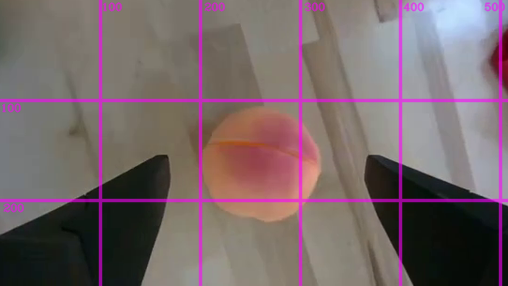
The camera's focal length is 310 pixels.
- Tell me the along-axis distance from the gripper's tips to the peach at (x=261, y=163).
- 1.4 cm
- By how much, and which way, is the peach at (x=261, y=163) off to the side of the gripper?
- left: 0.5 cm
